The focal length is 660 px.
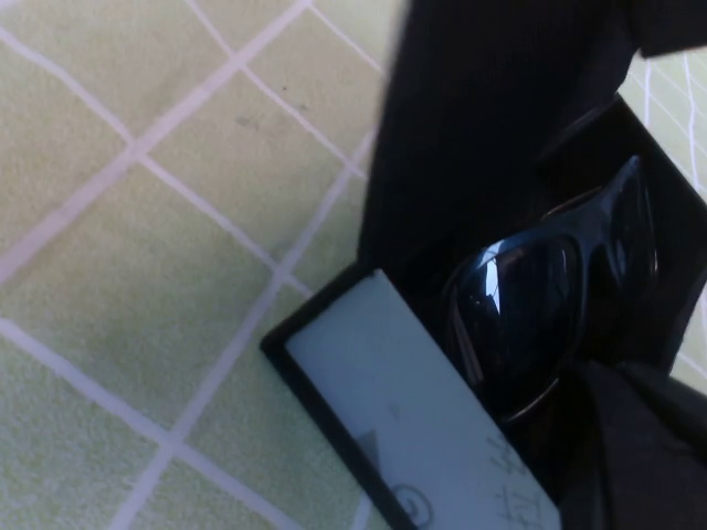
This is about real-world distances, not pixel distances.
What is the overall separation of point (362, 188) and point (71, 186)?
0.076 metres

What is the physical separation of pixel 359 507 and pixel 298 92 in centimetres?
10.7

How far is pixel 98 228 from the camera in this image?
4.85 inches

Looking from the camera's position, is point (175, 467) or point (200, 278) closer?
point (175, 467)

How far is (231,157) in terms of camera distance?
152mm

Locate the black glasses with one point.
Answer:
(530,299)

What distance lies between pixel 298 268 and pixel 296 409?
0.109 feet

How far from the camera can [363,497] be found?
0.429 feet

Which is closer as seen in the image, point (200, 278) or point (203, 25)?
point (200, 278)

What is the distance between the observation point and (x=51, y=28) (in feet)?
0.450

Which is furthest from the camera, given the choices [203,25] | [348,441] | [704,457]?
[203,25]

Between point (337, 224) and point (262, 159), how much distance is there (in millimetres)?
24

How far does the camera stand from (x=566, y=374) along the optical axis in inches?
4.28

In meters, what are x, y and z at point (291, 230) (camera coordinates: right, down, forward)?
(-0.014, -0.010, 0.153)

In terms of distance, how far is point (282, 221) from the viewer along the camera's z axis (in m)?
0.153

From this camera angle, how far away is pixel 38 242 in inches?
4.51

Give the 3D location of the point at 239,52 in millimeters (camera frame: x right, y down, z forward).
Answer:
(-28, -56, 170)

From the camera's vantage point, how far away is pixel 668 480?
7.7cm
